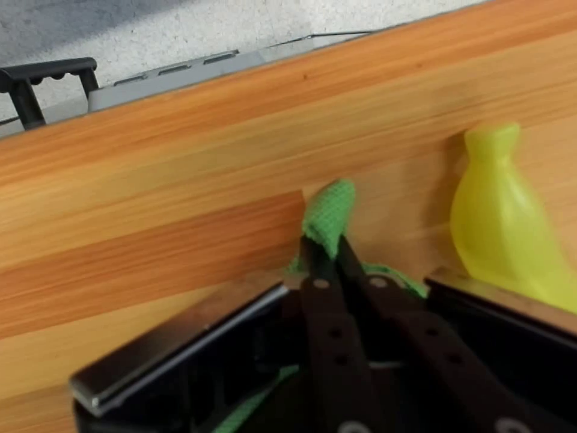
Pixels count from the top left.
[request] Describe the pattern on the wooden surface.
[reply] It has streaky wood grain in strips of lighter and darker tan and orange-brown.
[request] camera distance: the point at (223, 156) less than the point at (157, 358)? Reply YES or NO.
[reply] NO
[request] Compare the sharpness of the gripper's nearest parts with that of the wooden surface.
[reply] The nearest gripper parts look blurrier than the wooden surface.
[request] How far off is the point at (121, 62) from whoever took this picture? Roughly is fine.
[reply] Looking through the camera, the point at (121, 62) is about 65 centimetres away.
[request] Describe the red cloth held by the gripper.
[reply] The cloth in the gripper is green, not red.
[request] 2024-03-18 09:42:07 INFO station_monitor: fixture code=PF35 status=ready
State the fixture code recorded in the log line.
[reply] PF35
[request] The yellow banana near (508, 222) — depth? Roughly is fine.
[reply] The distance between the lens and the yellow banana near (508, 222) is 14 centimetres.
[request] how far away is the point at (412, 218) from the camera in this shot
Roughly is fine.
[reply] The camera's distance to the point at (412, 218) comes out to 17 centimetres.
